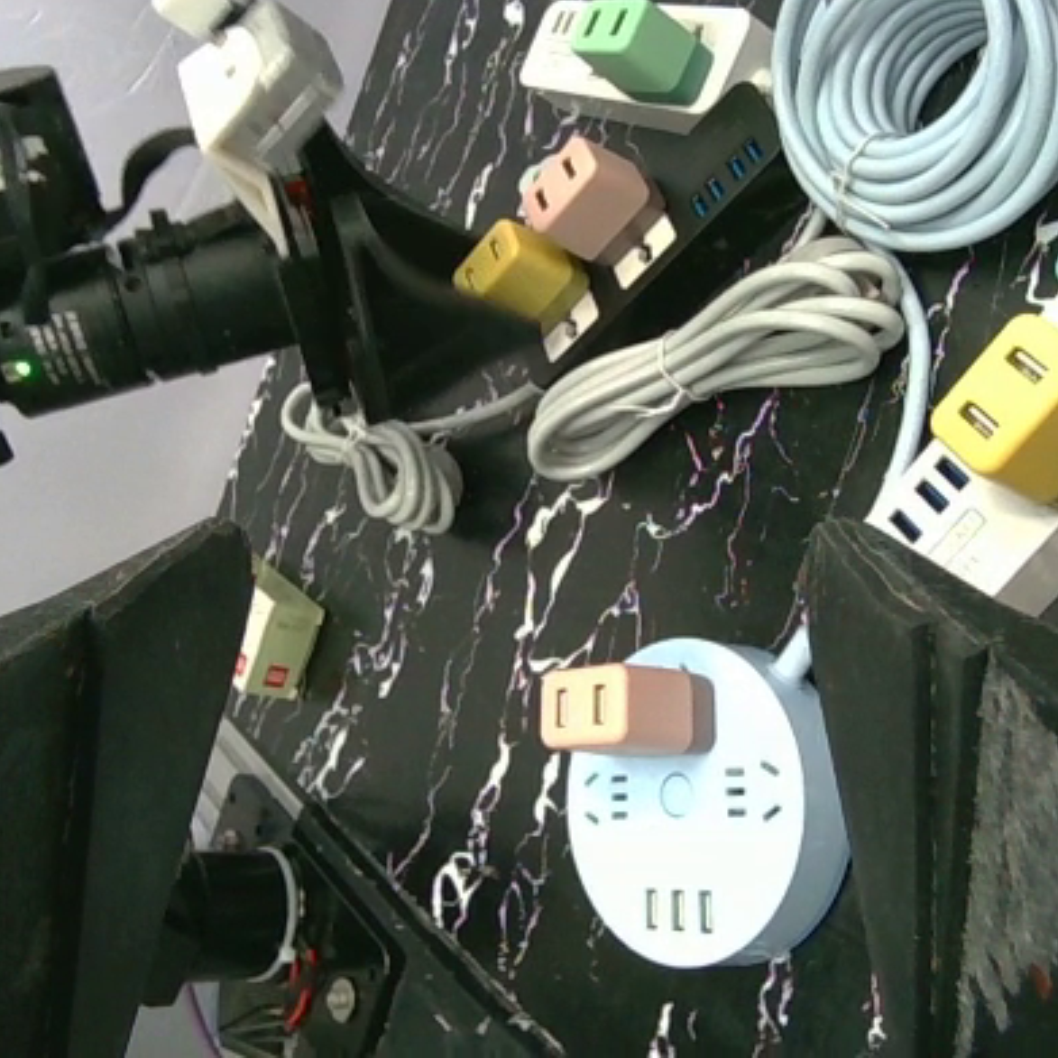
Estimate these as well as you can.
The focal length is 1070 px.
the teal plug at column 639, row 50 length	60 mm
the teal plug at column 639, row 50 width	35 mm
